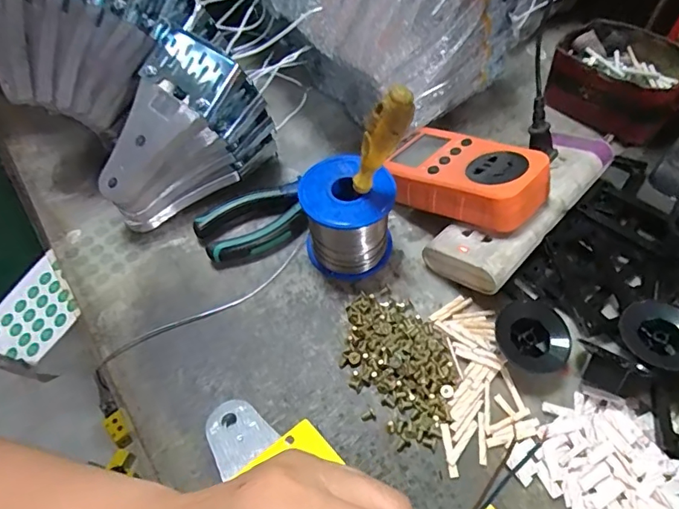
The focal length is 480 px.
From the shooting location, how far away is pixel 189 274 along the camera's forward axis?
36.3cm

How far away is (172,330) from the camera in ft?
1.093

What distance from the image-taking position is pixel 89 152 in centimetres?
44.0

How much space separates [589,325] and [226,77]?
30.1cm

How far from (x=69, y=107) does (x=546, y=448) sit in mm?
403

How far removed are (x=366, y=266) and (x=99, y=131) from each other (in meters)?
0.246

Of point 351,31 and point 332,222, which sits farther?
point 351,31

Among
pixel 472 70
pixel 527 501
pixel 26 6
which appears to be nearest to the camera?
pixel 527 501

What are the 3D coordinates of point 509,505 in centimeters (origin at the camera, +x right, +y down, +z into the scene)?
(9.5, 14.1, 26.2)

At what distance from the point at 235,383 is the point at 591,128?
1.270 feet

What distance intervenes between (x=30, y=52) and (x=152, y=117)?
0.284ft

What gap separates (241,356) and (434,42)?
285 millimetres

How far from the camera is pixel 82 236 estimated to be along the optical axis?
38.6 cm

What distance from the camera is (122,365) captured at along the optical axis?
1.053 feet

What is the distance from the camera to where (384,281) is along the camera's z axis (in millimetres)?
351

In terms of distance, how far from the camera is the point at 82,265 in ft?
1.214

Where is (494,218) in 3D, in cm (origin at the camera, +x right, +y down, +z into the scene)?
(10.5, -2.4, 31.7)

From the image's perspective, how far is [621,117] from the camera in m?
0.412

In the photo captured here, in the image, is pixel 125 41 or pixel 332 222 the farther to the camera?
pixel 125 41

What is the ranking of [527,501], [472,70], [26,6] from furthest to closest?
[472,70] → [26,6] → [527,501]

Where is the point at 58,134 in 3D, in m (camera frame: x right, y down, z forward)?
(-0.259, -0.111, 0.461)

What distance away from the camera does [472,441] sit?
0.927ft

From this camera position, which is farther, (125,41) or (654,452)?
(125,41)
